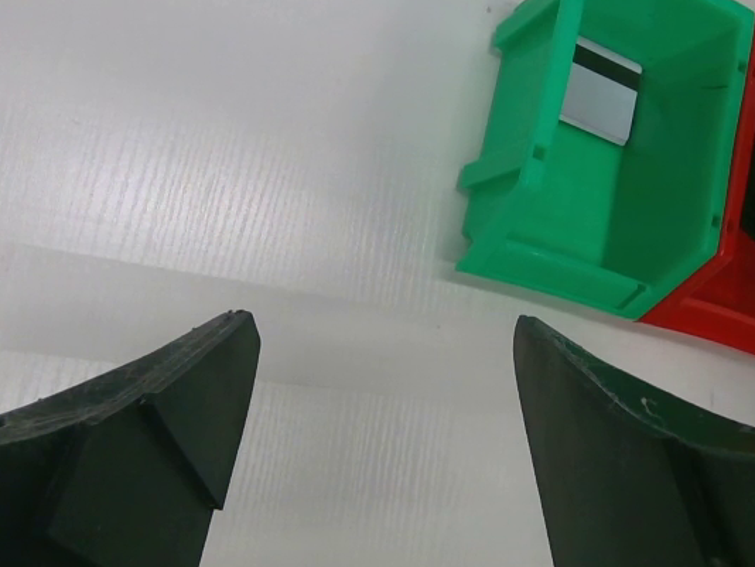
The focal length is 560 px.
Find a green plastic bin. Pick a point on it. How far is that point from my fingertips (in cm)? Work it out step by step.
Where the fingertips would meet: pixel (383, 321), depth: about 15.0 cm
Green plastic bin: pixel (584, 219), depth: about 35.3 cm
Ahead = object depth - fingertip depth = 35.3 - 15.0 = 20.3 cm
Right of the fingertips: about 12.2 cm
Down from the fingertips: about -4.3 cm
Total distance = sqrt(ahead^2 + right^2 + down^2) = sqrt(20.3^2 + 12.2^2 + (-4.3)^2) = 24.1 cm
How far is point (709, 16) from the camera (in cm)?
30.5
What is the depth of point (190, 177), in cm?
27.9
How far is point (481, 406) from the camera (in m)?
0.326
